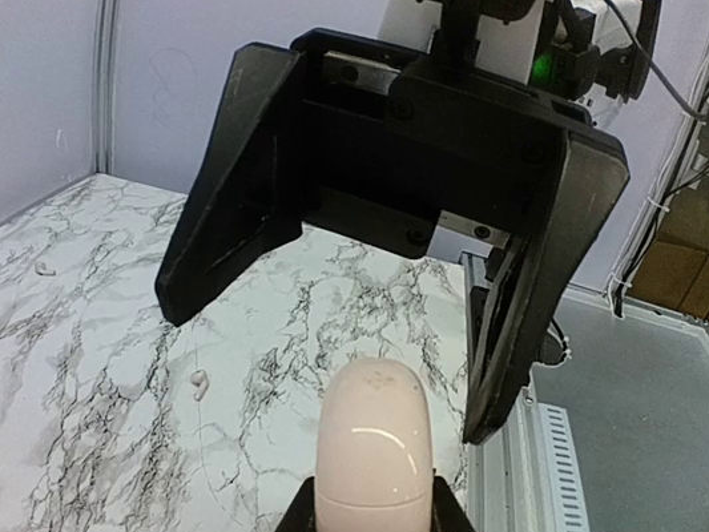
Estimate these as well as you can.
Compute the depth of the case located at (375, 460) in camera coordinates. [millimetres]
The case located at (375, 460) sits about 66 mm away.
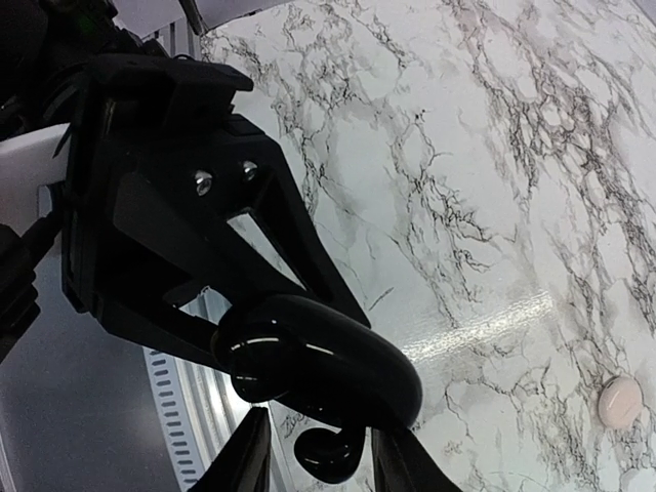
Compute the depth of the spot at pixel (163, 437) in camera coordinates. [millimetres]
The spot at pixel (163, 437) sits about 305 mm away.
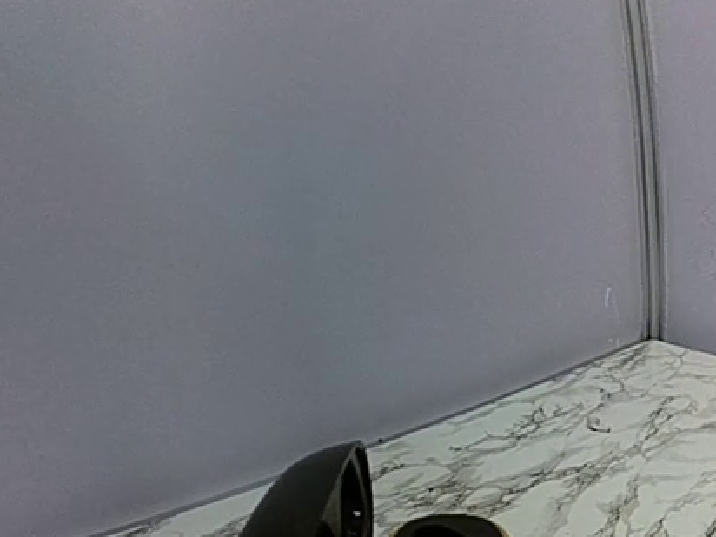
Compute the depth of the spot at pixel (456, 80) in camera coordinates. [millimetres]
The spot at pixel (456, 80) sits about 743 mm away.
